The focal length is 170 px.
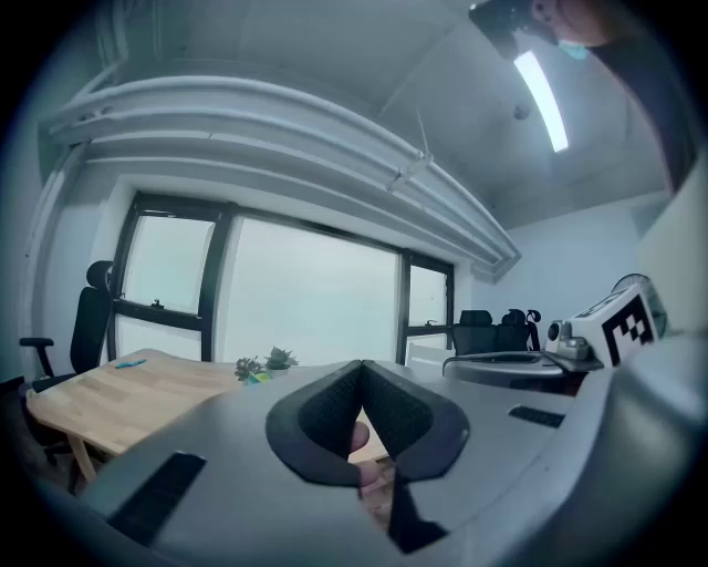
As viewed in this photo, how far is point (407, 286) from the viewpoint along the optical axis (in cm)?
172.2

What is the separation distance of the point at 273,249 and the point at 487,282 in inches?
114.05

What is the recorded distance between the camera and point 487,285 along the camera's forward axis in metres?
2.228

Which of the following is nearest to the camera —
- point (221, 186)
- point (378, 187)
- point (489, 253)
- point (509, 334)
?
point (221, 186)

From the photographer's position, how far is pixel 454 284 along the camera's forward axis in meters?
2.114

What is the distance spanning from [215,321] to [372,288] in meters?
1.335

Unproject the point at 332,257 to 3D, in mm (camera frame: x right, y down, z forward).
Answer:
(-221, -210, 1454)

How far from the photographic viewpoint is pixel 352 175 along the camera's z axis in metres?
1.050

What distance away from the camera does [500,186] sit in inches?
78.31

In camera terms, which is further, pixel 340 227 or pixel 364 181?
pixel 340 227

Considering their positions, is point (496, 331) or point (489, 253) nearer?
point (496, 331)

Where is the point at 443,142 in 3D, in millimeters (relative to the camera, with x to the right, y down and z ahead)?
(1032, -1678, 1533)

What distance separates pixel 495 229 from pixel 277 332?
2.342 m

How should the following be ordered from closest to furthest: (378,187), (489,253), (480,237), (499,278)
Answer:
(378,187) < (480,237) < (489,253) < (499,278)

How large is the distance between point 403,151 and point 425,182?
0.328m

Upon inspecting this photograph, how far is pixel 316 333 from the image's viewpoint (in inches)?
51.93

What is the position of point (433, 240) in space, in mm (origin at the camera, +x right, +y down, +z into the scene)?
(787, -421, 1624)

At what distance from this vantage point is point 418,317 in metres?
1.815

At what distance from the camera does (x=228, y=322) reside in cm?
101.9

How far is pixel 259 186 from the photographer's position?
2.923 ft

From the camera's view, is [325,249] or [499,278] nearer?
[325,249]

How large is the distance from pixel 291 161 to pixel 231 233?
675 mm

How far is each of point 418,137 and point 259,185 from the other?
1728mm
